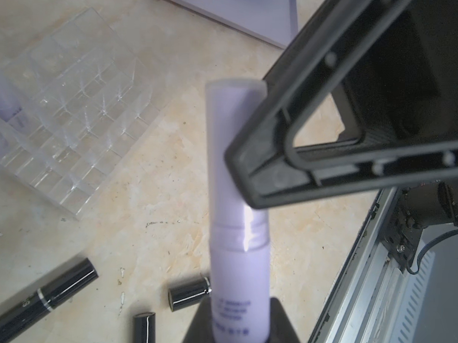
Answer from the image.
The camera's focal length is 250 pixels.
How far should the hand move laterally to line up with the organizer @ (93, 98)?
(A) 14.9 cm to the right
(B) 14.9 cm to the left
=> (B)
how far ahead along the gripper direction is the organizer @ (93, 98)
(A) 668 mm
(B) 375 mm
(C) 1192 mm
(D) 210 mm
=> (D)
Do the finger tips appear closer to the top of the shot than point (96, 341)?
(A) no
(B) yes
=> (B)
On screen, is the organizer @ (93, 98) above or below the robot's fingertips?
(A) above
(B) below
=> (A)
